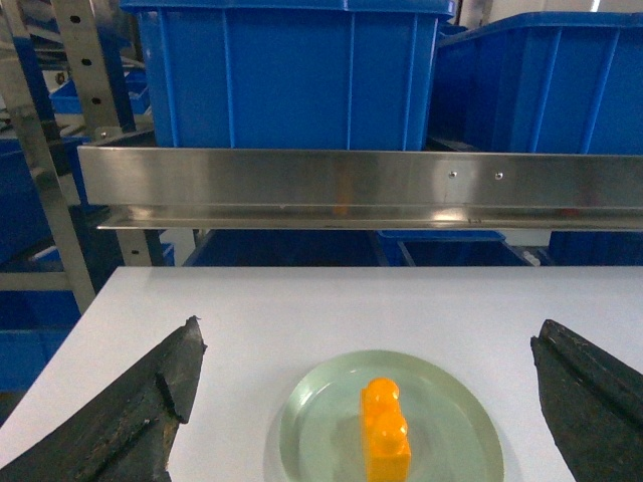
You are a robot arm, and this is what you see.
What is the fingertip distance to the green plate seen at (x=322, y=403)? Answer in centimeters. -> Roughly 30 cm
